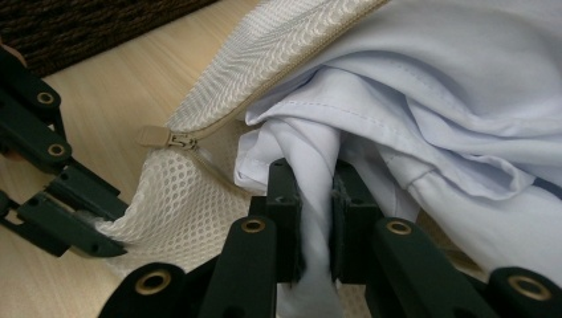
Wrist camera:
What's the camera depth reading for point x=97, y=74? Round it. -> 9 in
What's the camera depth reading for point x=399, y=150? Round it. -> 3 in
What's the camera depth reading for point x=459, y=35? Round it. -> 3 in
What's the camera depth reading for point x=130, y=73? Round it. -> 9 in
